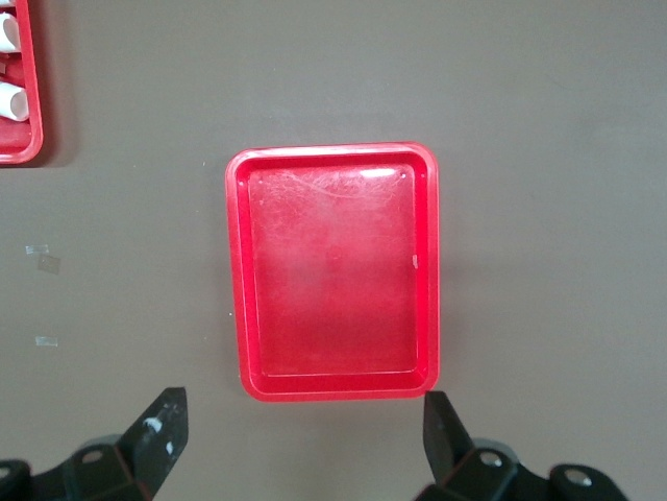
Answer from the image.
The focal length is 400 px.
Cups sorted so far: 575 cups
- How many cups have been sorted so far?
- 575 cups
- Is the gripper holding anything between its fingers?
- No, the black fingers are open with nothing gripped between them.
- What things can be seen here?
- Two red trays, white cylindrical objects, bits of clear tape, black gripper fingers, a grey surface
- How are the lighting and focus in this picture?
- The scene is evenly lit and mostly sharp, with a small bright reflection near the top of the middle item.
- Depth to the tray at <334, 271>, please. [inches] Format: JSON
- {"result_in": 21.4}
